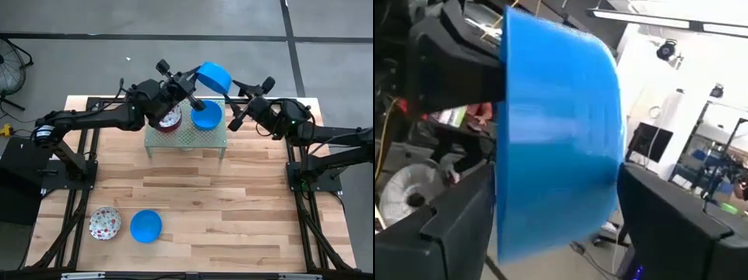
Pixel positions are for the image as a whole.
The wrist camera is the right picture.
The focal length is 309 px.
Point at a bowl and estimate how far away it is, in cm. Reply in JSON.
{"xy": [553, 133], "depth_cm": 10.0}
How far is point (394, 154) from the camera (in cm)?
322.6
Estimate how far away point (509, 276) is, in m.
2.207
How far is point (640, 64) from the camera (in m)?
4.887
